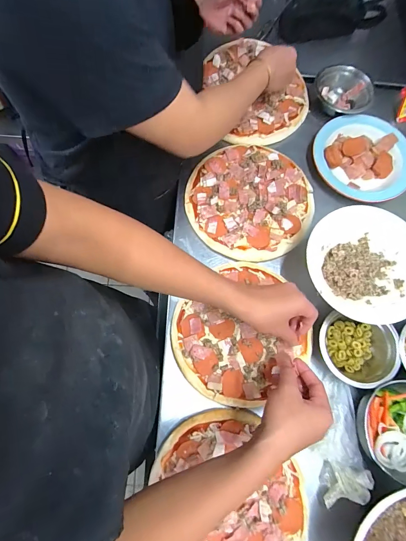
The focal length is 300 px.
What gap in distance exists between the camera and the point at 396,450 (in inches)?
18.81

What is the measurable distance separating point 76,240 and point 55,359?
0.123 m

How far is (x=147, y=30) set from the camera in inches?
12.04

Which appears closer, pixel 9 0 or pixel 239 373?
pixel 9 0

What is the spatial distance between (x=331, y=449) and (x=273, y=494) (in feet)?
0.362

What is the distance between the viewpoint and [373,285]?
0.533 metres

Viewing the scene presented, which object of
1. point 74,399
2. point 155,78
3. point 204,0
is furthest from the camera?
point 204,0

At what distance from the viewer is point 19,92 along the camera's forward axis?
0.376 m

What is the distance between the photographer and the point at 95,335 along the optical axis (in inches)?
12.10

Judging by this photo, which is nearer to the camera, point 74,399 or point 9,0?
point 74,399

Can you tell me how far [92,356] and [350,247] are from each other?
47.2cm

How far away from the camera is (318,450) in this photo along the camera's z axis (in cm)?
46.6

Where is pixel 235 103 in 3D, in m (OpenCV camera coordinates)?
(0.050, -0.261, 0.476)

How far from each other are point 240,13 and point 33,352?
0.680 meters

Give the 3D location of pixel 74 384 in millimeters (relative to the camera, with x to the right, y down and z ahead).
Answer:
(-110, 98, 257)

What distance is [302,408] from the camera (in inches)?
15.09

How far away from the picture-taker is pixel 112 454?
247mm

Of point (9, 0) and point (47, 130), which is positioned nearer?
point (9, 0)

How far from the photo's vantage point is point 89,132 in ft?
1.254

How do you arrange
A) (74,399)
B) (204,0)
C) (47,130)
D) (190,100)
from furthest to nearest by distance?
(204,0), (47,130), (190,100), (74,399)

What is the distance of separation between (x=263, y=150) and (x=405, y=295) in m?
0.371

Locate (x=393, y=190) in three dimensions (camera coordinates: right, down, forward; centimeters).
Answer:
(37.9, -16.0, 61.3)

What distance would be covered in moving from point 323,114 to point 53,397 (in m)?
0.756
